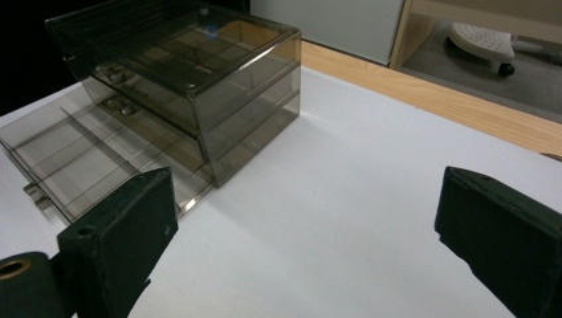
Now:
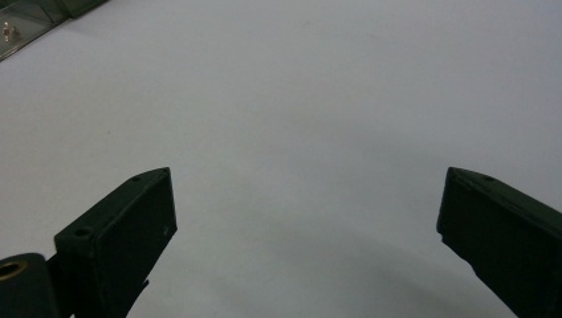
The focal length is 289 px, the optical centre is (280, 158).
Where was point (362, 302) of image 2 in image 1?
out of view
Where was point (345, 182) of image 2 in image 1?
out of view
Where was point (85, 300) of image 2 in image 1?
on the gripper
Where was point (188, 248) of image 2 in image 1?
out of view
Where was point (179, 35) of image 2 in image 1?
[342, 249]
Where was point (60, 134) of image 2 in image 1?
out of view
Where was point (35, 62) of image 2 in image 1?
[185, 260]
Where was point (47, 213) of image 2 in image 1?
out of view
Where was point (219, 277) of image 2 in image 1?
out of view
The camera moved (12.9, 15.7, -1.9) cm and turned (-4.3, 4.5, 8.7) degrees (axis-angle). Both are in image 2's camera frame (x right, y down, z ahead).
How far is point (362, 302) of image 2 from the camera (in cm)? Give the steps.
Same point in image 1: out of view, so can't triangulate
Estimated depth ≈ 11.4 cm
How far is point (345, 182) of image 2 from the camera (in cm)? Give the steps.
Same point in image 1: out of view, so can't triangulate
Estimated depth ≈ 14.8 cm
